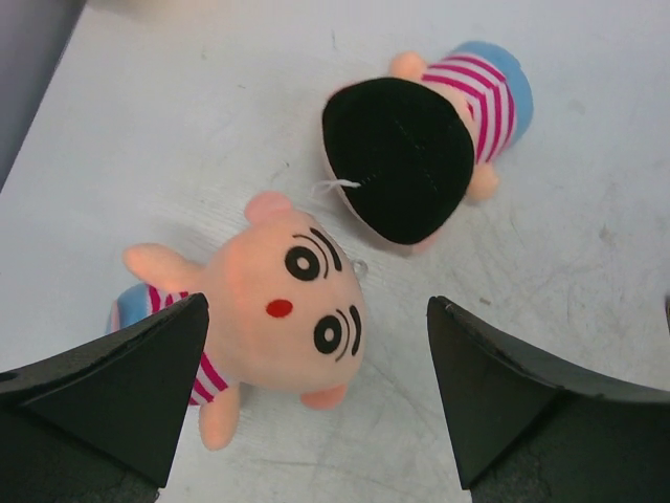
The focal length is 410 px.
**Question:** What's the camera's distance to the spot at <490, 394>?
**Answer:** 3.6in

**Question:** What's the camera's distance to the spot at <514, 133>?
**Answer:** 11.9in

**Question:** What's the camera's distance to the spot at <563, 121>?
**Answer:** 14.4in

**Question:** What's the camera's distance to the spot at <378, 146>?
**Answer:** 10.0in

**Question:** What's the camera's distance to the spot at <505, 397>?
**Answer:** 3.3in

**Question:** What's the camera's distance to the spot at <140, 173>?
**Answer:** 12.7in

